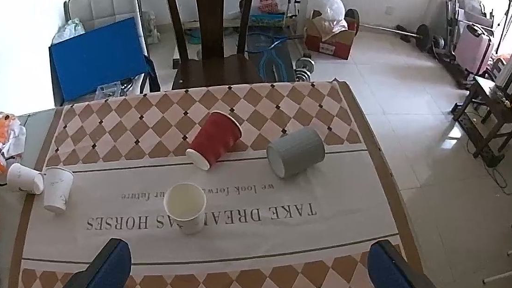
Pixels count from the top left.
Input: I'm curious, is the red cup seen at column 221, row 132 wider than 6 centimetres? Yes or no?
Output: Yes
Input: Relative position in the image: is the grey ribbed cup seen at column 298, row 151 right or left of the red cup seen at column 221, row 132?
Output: Right
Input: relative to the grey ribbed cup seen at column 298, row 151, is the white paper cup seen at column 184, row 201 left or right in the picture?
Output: Left
